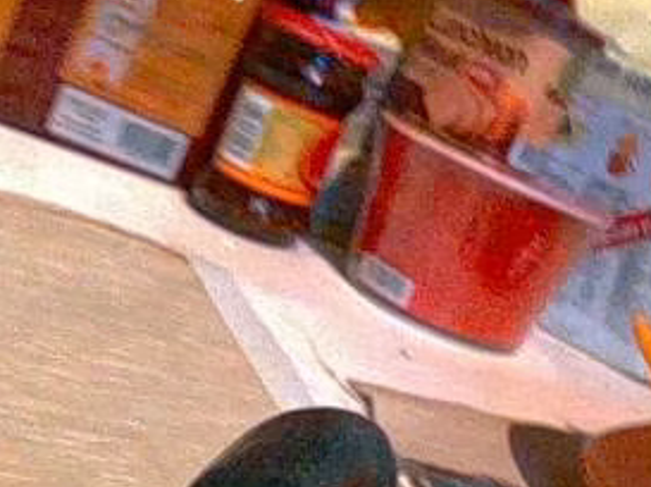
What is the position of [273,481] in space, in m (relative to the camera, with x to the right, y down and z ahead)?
(-0.004, 0.020, 0.079)

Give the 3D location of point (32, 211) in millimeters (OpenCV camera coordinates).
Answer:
(-105, -10, 372)

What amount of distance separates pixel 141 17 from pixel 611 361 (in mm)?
314

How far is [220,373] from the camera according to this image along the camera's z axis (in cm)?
30.4

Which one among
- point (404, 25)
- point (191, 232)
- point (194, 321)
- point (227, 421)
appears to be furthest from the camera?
point (404, 25)

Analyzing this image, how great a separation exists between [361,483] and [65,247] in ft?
0.91

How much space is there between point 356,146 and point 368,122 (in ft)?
0.05

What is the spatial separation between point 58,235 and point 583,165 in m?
0.31

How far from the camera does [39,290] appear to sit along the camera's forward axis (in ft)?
1.00

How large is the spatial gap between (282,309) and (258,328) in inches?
1.55

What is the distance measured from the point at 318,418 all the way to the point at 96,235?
29.8cm

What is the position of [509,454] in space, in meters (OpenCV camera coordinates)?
(0.067, 0.077, 0.342)

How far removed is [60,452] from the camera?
21.9 cm

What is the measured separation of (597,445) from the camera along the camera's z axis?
0.34 m

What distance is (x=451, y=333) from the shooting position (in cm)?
46.1

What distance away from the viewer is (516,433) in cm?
37.1

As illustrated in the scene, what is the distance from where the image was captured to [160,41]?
1.593 ft

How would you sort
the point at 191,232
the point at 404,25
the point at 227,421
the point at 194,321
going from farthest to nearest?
the point at 404,25
the point at 191,232
the point at 194,321
the point at 227,421

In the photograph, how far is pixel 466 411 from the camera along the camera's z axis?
0.37m

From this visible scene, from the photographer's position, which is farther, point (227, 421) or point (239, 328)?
point (239, 328)

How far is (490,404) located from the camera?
0.40 m

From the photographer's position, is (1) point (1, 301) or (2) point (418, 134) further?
(2) point (418, 134)
